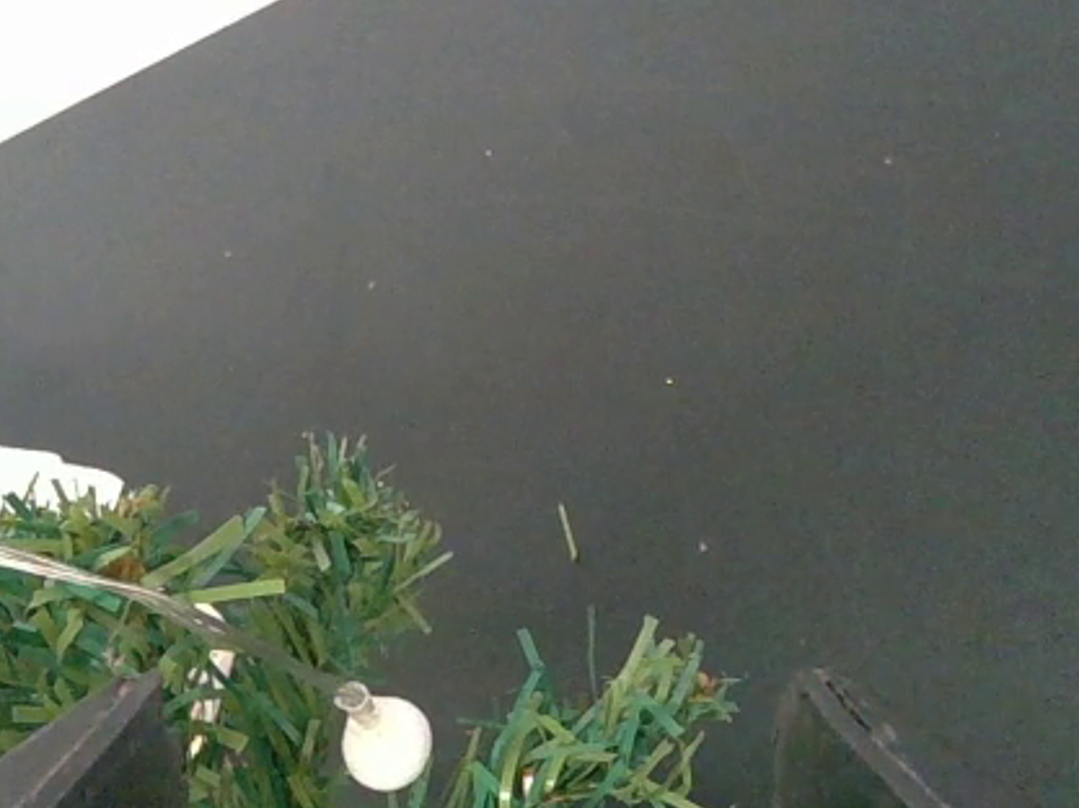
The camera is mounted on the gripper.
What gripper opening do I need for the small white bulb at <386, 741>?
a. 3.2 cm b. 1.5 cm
b

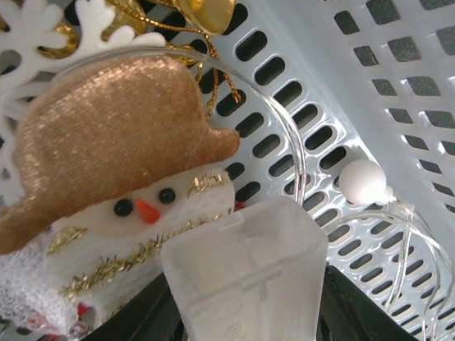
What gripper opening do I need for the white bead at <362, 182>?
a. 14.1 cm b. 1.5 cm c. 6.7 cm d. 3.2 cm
b

